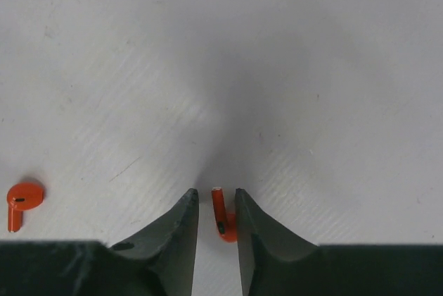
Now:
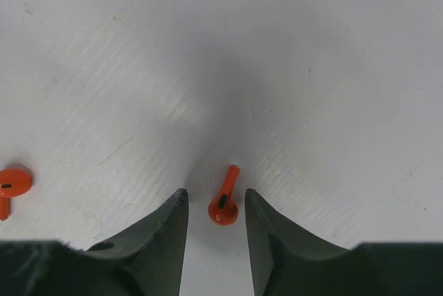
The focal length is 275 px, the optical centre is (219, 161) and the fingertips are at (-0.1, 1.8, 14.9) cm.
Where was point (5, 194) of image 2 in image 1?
[18, 208]
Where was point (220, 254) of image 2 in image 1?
[224, 272]
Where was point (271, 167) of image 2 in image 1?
[277, 190]
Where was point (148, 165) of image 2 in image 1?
[156, 183]
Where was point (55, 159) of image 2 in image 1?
[67, 175]
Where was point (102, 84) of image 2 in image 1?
[115, 105]
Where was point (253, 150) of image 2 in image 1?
[259, 172]
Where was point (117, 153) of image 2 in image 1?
[126, 171]
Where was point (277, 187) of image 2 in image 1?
[282, 209]
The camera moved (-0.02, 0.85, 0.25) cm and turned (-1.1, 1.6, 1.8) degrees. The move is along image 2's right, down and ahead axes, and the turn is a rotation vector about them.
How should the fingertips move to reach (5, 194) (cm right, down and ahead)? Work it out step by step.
Match in image 1: (18, 208)
Lens distortion: small
Corrected for the turn = (18, 208) rotated by (1.1, -1.6, -1.8) degrees = (8, 210)
Shift in y = 210 - 194 = 16 px
Pixels from centre = 210 - 161 = 49 px
Depth = (focal length * move down - pixels from centre * move ahead) / shift = (275 * 0.85 - 49 * 0.25) / 16 = (233.75 - 12.25) / 16 = 221.5 / 16 = 13.8 cm
Right of the camera ~ -10.9 cm
Down from the camera ~ 1.7 cm
From the fingertips = (right, down, depth) - fingertips = (-10.9, 1.7, 13.8) - (-0.1, 1.8, 14.9) = (-10.8, -0.1, -1.1) cm
Between the fingers? no
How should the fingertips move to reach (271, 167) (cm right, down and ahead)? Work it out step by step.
Match in image 1: (277, 190)
Lens distortion: small
Corrected for the turn = (277, 190) rotated by (1.1, -1.6, -1.8) degrees = (270, 183)
Shift in y = 183 - 167 = 16 px
Pixels from centre = 183 - 161 = 22 px
Depth = (focal length * move down - pixels from centre * move ahead) / shift = (275 * 0.85 - 22 * 0.25) / 16 = (233.75 - 5.5) / 16 = 228.25 / 16 = 14.3 cm
Right of the camera = (x - centre x) * depth / focal length = (271 - 219) * 14.3 / 275 = 2.7 cm
Down from the camera = (y - centre y) * depth / focal length = (167 - 161) * 14.3 / 275 = 0.3 cm
From the fingertips = (right, down, depth) - fingertips = (2.7, 0.3, 14.3) - (-0.1, 1.8, 14.9) = (2.8, -1.5, -0.6) cm
Between the fingers? maybe
